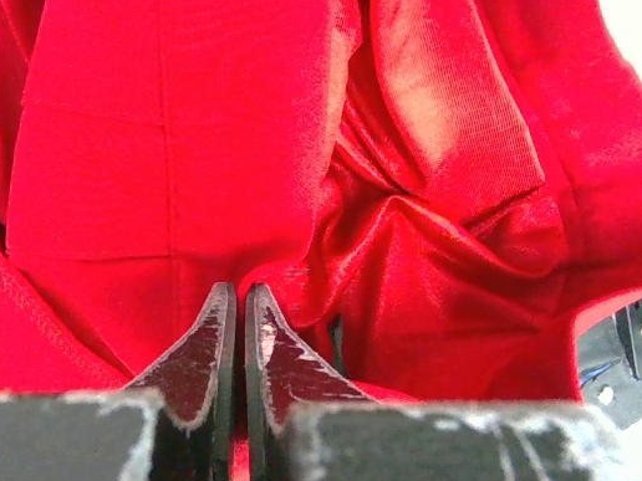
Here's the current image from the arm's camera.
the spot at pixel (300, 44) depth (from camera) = 14.5 cm
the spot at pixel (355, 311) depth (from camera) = 25.2 cm
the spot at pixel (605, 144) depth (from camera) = 23.6 cm
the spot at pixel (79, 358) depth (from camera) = 17.1 cm
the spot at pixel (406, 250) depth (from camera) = 24.8 cm
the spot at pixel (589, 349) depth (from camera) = 38.4 cm
